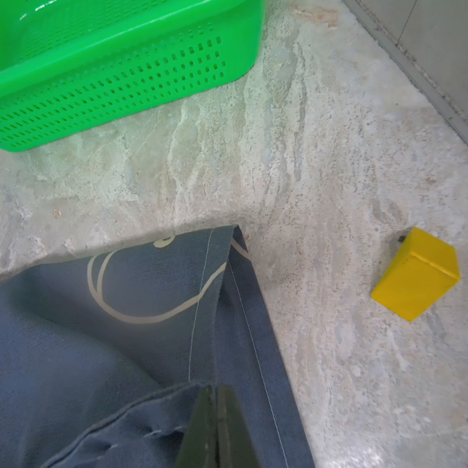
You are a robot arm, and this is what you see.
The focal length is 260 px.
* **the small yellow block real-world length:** 5.6 centimetres.
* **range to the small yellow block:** 16.6 centimetres.
